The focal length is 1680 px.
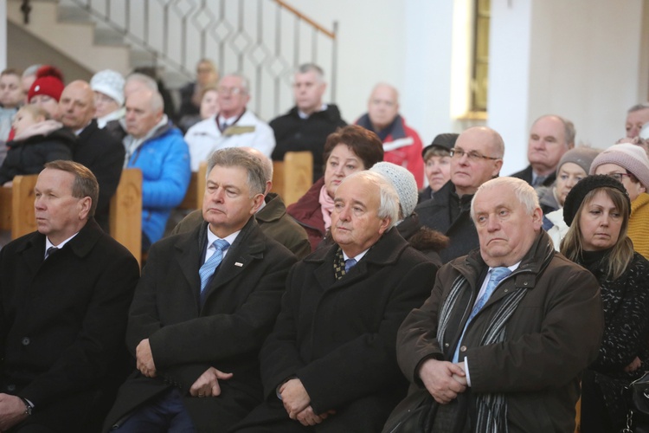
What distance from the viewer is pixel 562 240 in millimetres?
6639

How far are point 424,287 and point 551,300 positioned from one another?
812 millimetres

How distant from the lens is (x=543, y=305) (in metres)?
5.39

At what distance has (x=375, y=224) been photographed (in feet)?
20.2

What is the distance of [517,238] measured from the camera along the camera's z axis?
5592 mm

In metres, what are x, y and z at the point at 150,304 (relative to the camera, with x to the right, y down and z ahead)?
(-0.68, 0.34, 6.56)

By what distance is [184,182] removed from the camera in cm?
1043

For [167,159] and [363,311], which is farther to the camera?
[167,159]

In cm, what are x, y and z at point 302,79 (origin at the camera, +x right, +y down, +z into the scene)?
(-16, -101, 1241)

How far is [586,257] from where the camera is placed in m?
6.45

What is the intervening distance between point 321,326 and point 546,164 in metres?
3.35

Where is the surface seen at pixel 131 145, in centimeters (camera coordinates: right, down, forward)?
(-124, -46, 1081)

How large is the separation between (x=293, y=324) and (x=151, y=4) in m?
12.6

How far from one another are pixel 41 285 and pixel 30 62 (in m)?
11.1

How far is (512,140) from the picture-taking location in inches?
473

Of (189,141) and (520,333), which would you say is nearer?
(520,333)

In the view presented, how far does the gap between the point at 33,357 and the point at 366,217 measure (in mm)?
1528

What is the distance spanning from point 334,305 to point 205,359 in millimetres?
548

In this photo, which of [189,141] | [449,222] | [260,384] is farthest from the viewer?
[189,141]

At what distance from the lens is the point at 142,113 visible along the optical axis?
10.6m

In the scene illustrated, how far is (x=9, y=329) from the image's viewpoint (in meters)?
6.85

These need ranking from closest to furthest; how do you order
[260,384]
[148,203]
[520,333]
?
1. [520,333]
2. [260,384]
3. [148,203]

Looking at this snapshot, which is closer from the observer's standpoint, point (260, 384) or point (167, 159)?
point (260, 384)
